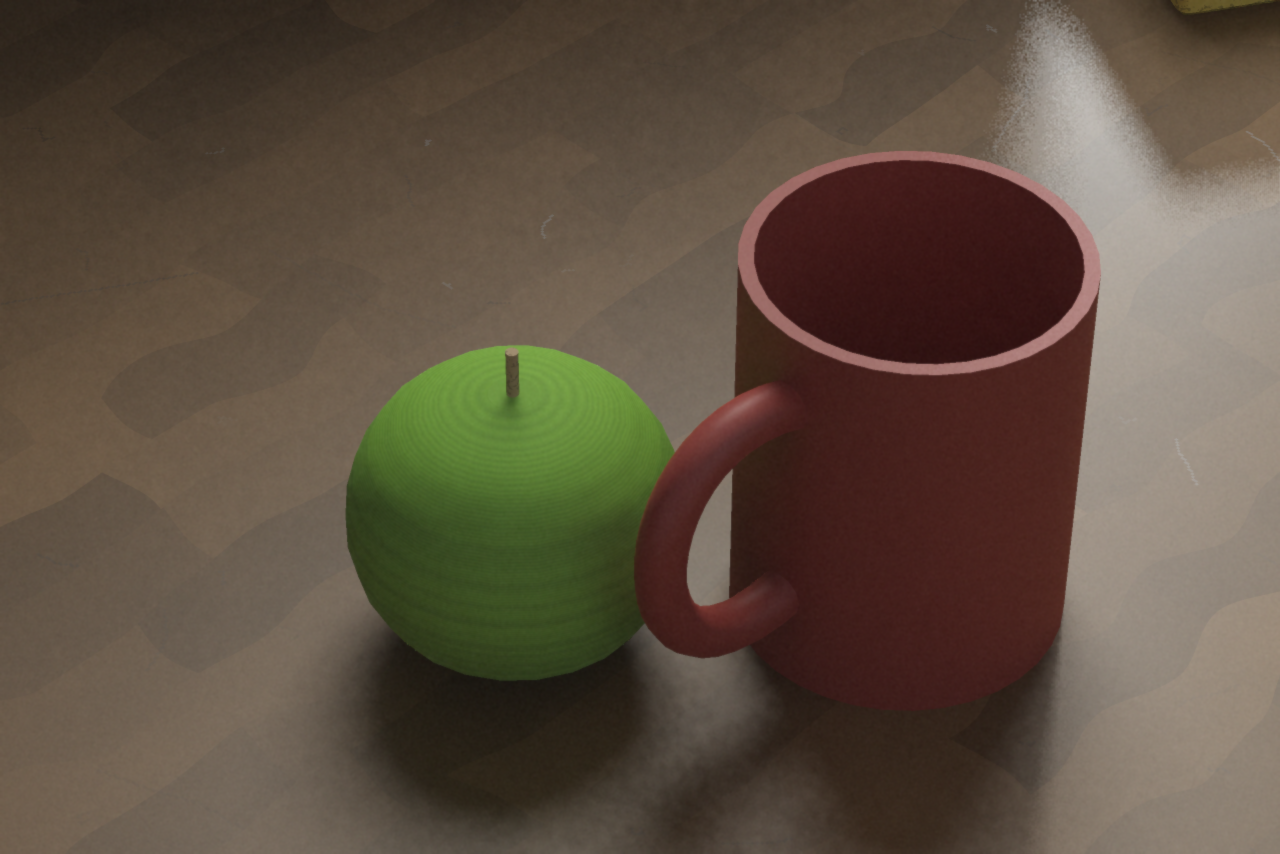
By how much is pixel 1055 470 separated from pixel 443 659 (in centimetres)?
12.2

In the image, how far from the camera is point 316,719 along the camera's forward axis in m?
0.695

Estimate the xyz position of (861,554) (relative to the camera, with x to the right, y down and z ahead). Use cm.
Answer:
(4.2, 2.4, 67.2)

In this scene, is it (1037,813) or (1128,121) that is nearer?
(1037,813)

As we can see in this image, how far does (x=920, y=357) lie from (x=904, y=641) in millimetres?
67

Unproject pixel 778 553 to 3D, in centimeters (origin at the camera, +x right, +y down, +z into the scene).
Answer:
(2.7, 2.4, 68.5)

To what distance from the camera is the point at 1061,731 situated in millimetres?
693

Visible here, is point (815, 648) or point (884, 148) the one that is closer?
point (815, 648)

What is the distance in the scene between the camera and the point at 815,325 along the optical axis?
0.710 meters

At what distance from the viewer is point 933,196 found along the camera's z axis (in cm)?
69.5

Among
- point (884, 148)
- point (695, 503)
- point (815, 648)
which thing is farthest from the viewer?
point (884, 148)

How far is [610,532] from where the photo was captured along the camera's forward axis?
667 mm

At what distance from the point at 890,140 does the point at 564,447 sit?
0.656 ft

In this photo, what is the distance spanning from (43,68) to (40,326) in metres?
0.099

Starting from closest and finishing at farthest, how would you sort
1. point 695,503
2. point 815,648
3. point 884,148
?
1. point 695,503
2. point 815,648
3. point 884,148

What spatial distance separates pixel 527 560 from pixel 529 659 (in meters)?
0.024

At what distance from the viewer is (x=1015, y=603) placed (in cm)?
68.8

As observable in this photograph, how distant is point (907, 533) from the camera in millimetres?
666

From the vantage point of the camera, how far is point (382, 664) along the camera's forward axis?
2.317 ft

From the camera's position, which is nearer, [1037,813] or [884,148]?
[1037,813]

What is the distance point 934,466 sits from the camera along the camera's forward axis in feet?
2.150

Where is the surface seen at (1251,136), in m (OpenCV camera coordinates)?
(0.144, -0.068, 0.841)

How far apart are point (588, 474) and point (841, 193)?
7.7 centimetres
